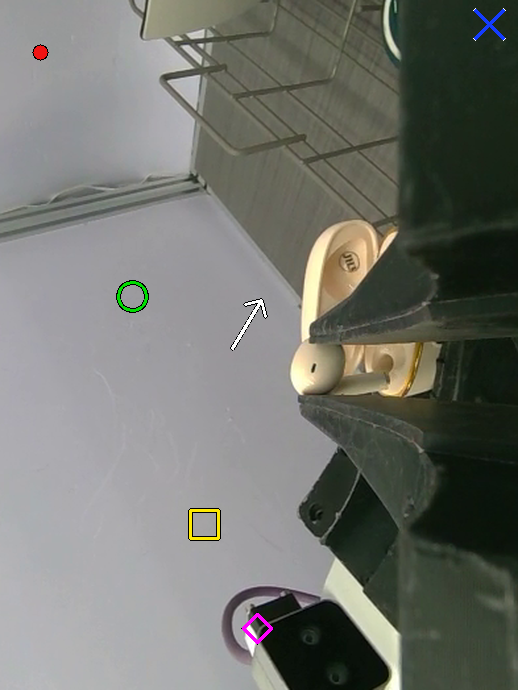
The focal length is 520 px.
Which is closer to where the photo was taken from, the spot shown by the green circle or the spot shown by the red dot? spot shown by the red dot
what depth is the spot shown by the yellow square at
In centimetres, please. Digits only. 61.6
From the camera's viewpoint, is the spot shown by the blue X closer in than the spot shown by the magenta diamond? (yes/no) yes
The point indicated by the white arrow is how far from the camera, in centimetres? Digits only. 84.0
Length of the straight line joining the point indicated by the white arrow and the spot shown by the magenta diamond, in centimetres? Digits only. 65.9
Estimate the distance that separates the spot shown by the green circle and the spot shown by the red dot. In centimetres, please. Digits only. 33.4
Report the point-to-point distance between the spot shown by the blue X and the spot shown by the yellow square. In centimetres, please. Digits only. 63.6
